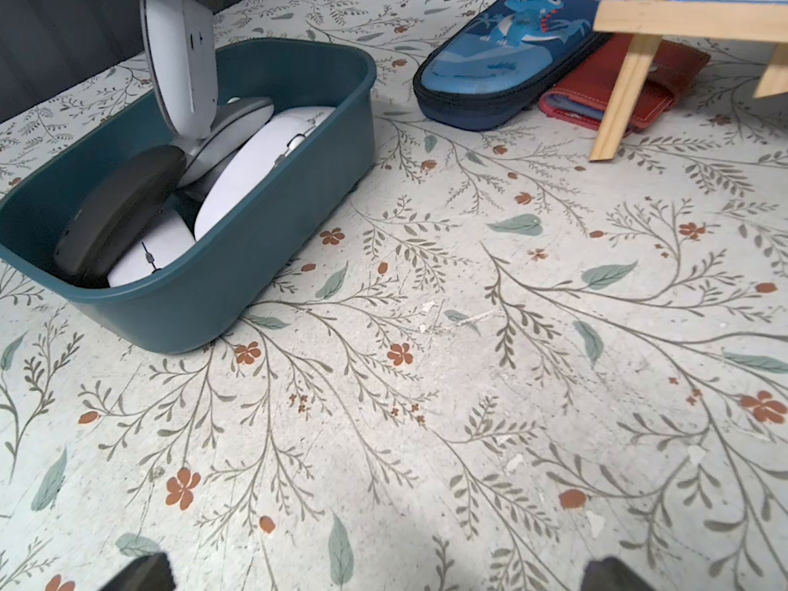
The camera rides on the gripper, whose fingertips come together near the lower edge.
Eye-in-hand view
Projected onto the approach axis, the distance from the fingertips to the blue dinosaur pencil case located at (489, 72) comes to 31.6 centimeters.
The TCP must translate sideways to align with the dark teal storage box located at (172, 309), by 10.8 centimeters to the left.
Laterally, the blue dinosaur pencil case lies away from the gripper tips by 7.7 centimeters to the right.
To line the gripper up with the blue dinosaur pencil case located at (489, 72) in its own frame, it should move 7.7 centimeters to the right and 9.1 centimeters up.
